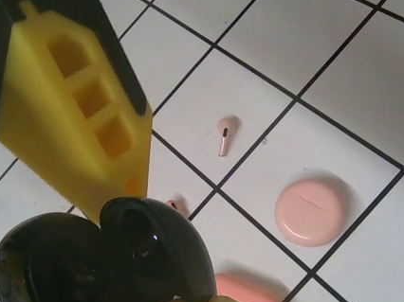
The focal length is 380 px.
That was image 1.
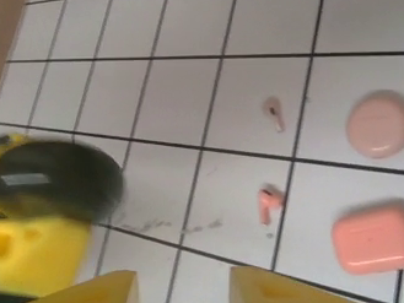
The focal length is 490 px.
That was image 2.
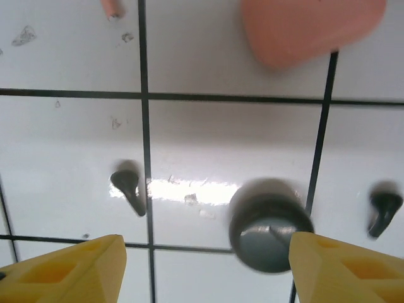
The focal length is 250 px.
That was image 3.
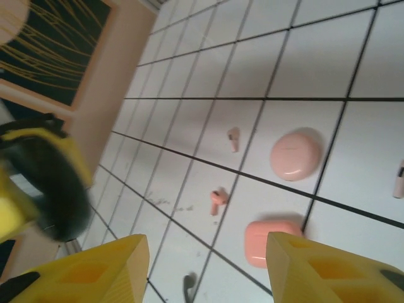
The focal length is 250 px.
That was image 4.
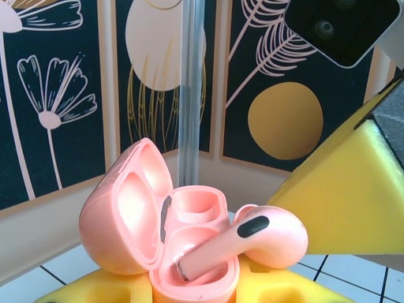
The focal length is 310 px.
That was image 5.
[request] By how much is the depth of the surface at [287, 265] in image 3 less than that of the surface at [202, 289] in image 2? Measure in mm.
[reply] 314 millimeters.
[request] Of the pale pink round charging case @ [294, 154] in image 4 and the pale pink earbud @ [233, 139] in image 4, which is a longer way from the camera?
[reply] The pale pink earbud.
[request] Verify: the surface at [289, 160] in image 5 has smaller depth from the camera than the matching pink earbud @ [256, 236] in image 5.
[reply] No.
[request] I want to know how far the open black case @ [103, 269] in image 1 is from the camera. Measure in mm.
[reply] About 85 millimeters.
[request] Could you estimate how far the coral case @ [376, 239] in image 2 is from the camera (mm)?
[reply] About 368 millimeters.
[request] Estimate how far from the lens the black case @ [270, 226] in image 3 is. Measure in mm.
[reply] About 139 millimeters.
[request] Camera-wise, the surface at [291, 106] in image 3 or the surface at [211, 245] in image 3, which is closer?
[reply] The surface at [291, 106] in image 3.
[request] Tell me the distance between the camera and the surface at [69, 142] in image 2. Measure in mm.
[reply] About 163 millimeters.
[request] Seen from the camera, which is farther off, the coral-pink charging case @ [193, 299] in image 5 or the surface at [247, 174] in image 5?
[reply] The surface at [247, 174] in image 5.
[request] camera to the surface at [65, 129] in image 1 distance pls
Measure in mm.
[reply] About 92 millimeters.
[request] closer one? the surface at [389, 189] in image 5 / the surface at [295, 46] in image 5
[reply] The surface at [389, 189] in image 5.
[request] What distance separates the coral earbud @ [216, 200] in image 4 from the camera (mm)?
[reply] About 312 millimeters.
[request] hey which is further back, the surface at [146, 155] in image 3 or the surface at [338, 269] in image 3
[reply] The surface at [146, 155] in image 3.
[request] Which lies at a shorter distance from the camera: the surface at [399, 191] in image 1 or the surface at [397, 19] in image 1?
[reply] The surface at [399, 191] in image 1.
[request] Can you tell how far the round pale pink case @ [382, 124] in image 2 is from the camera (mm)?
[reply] About 384 millimeters.
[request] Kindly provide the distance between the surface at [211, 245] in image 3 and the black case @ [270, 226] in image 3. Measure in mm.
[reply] About 46 millimeters.
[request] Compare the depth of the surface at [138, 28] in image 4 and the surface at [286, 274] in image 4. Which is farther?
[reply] The surface at [138, 28] in image 4.
